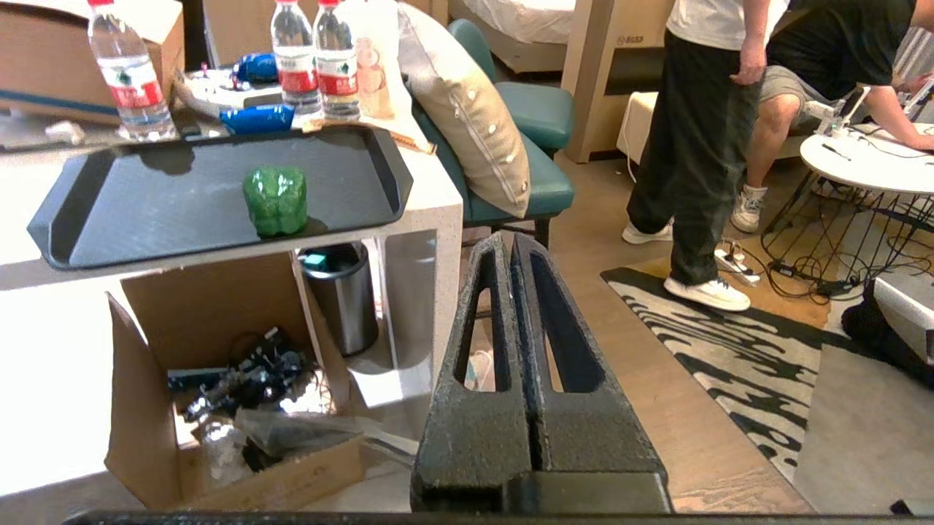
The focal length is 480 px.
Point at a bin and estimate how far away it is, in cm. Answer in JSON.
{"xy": [344, 292], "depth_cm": 132.5}
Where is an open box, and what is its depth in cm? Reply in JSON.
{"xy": [218, 407], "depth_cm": 122.7}
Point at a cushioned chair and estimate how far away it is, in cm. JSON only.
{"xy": [549, 187], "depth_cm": 120.7}
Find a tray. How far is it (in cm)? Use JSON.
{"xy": [145, 218], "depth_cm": 58.1}
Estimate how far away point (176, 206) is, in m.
0.60
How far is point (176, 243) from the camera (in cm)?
54.2
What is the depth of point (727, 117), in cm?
144.6
